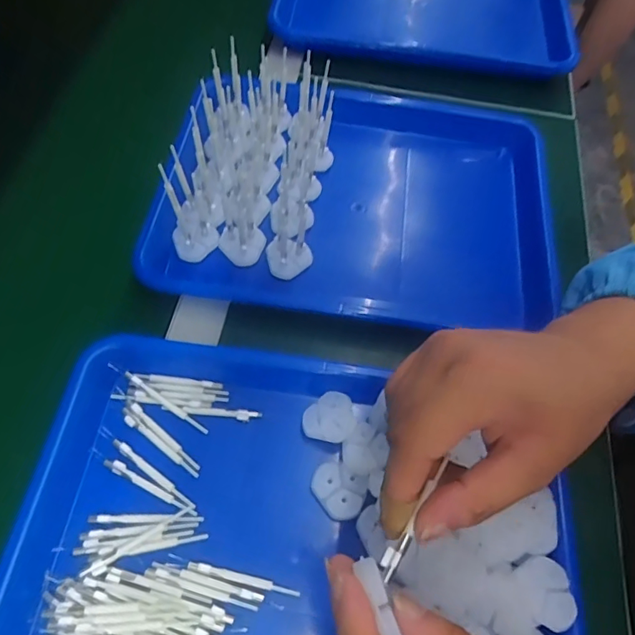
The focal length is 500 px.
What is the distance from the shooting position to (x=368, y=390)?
35.2cm

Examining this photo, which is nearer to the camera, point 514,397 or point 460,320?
point 514,397

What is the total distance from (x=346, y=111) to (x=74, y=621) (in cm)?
45.7

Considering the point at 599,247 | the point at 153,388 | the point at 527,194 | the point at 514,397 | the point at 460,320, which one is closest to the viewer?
the point at 514,397

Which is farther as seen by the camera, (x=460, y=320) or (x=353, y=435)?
(x=460, y=320)

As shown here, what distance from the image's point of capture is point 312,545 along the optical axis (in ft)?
1.034

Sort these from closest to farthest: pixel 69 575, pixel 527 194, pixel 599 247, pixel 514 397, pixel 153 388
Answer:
pixel 514 397 < pixel 69 575 < pixel 153 388 < pixel 527 194 < pixel 599 247

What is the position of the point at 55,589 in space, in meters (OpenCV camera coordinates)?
(-0.152, 0.158, 0.286)

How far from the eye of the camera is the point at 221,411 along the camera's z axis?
0.349 meters

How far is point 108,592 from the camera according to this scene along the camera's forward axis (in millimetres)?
288

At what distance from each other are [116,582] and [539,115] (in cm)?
56.1

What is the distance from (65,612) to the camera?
0.276m

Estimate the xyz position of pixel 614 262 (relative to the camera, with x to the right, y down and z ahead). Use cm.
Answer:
(18.6, -3.5, 31.2)

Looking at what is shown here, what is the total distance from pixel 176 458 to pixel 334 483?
106 millimetres

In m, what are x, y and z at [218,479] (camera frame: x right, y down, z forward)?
(-0.066, 0.108, 0.329)

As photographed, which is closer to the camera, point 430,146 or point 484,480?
point 484,480

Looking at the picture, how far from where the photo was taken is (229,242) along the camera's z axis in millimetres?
409

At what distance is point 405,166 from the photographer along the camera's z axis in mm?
487

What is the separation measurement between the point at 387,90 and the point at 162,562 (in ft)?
1.589

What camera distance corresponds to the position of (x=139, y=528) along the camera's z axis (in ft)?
1.014

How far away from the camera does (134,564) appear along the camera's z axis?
0.985ft

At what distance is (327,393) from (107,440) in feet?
0.498

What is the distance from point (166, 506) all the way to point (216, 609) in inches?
2.68
